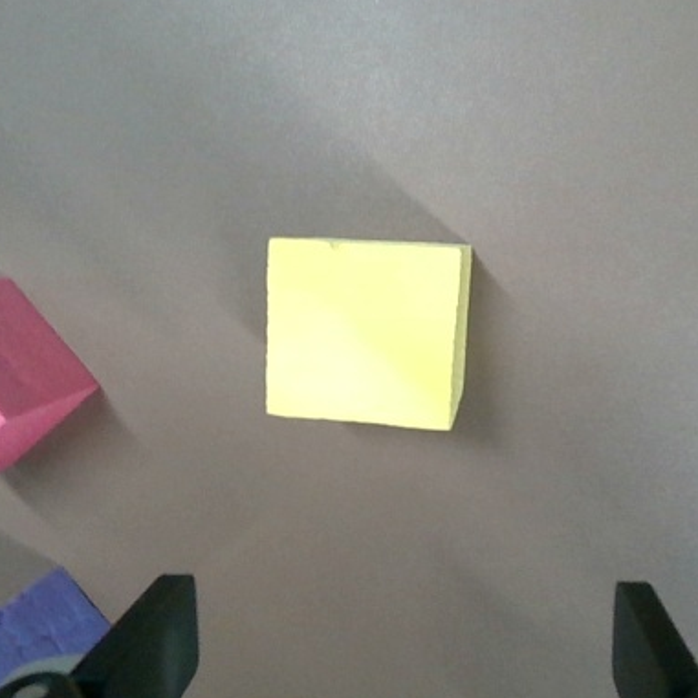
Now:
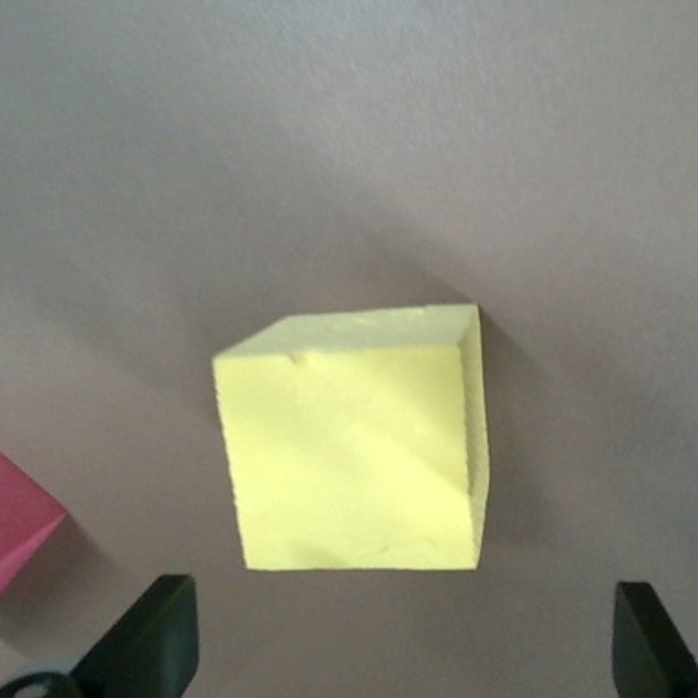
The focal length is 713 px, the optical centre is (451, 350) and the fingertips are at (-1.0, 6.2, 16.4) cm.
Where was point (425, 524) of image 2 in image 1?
[415, 391]
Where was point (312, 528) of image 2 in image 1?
[324, 384]
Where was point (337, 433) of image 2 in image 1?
[357, 311]
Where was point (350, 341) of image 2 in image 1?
[376, 244]
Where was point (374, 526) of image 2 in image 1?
[374, 390]
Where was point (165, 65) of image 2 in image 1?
[248, 24]
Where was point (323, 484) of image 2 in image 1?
[339, 349]
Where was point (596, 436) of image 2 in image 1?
[555, 366]
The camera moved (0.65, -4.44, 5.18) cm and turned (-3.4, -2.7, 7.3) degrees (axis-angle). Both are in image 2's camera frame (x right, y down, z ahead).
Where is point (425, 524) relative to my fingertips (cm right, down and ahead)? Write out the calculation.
Same point in image 1: (415, 391)
Lens distortion: small
With the camera's turn undone = (415, 391) rotated by (3.4, 2.7, -7.3) degrees = (451, 351)
Shift in y = 351 - 524 = -173 px
Pixels from centre = 351 - 350 = 1 px
Depth = (focal length * move down - pixels from centre * move ahead) / shift = (713 * (-4.44) - 1 * 5.18) / (-173) = (-3165.72 - 5.18) / (-173) = -3170.9 / (-173) = 18.3 cm
Right of the camera = (x - centre x) * depth / focal length = (425 - 451) * 18.3 / 713 = -0.7 cm
Down from the camera = (y - centre y) * depth / focal length = (524 - 350) * 18.3 / 713 = 4.5 cm
Offset = (right, down, depth) - fingertips = (-0.7, 4.5, 18.3) - (-1.0, 6.2, 16.4) = (0.3, -1.7, 1.9) cm
Is that point where the fingertips would close? no
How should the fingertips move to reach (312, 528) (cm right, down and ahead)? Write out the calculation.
Same point in image 1: (324, 384)
Lens distortion: small
With the camera's turn undone = (324, 384) rotated by (3.4, 2.7, -7.3) degrees = (361, 355)
Shift in y = 355 - 528 = -173 px
Pixels from centre = 355 - 350 = 5 px
Depth = (focal length * move down - pixels from centre * move ahead) / shift = (713 * (-4.44) - 5 * 5.18) / (-173) = (-3165.72 - 25.9) / (-173) = -3191.62 / (-173) = 18.4 cm
Right of the camera = (x - centre x) * depth / focal length = (312 - 451) * 18.4 / 713 = -3.6 cm
Down from the camera = (y - centre y) * depth / focal length = (528 - 350) * 18.4 / 713 = 4.6 cm
Offset = (right, down, depth) - fingertips = (-3.6, 4.6, 18.4) - (-1.0, 6.2, 16.4) = (-2.6, -1.6, 2.0) cm
Is that point where the fingertips would close? no
